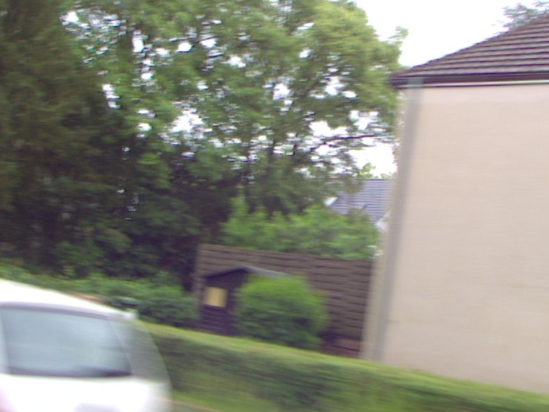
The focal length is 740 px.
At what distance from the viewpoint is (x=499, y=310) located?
13682 mm

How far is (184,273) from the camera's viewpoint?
28572 mm

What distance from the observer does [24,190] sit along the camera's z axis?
66.4 ft

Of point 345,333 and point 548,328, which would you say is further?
point 345,333

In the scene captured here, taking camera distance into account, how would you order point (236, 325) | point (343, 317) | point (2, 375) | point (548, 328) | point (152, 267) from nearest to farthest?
point (2, 375) < point (548, 328) < point (236, 325) < point (343, 317) < point (152, 267)

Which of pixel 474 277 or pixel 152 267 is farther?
pixel 152 267

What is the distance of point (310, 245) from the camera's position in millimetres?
21906

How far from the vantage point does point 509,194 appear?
14015 mm

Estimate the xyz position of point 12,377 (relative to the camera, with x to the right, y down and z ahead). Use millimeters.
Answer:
(-1254, 783, 3434)

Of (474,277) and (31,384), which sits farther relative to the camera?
(474,277)

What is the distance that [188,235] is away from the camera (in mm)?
25306

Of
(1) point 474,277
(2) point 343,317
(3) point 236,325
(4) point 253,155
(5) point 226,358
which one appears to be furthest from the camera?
(4) point 253,155

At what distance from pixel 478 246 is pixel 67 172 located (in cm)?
1221

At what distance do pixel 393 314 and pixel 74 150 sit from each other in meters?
10.1

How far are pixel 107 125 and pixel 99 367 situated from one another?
18.0m

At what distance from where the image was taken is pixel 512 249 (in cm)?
1378

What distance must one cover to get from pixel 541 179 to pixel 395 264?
3.17 meters

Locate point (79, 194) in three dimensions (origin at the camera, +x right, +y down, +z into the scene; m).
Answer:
(-5.32, -0.29, 20.24)

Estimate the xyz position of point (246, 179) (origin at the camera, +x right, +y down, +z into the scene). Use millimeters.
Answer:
(-1110, -927, 28700)

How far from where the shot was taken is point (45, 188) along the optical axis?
19.7 meters

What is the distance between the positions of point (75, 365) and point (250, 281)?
36.1ft

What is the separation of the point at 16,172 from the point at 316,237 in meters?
8.65

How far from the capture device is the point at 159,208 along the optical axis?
24.7 meters
